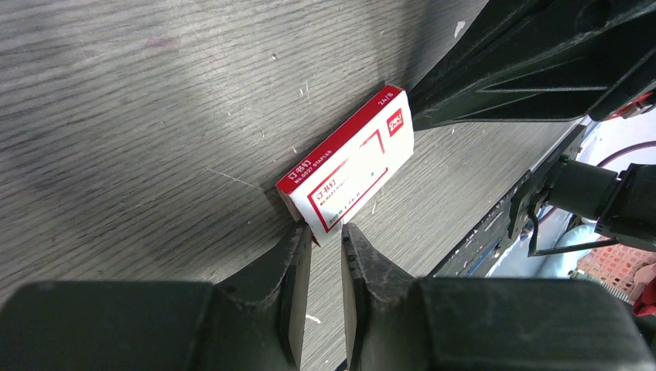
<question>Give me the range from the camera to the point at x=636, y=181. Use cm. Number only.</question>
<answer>35.2</answer>
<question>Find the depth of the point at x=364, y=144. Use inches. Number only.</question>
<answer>5.4</answer>
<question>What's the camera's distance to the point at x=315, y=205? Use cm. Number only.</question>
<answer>13.2</answer>
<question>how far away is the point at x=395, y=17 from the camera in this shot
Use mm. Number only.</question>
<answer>140</answer>
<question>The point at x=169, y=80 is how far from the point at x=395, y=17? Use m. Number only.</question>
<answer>0.097</answer>
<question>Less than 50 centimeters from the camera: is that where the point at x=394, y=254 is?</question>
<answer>Yes</answer>
